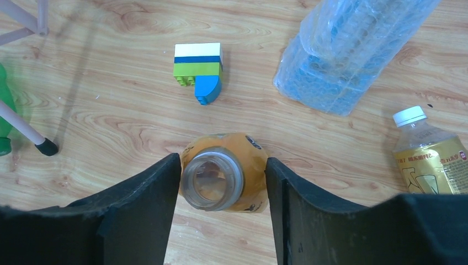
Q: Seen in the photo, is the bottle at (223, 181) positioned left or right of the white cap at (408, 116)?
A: left
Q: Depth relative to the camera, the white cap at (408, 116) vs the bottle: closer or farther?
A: farther
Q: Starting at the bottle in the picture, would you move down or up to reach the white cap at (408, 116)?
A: up
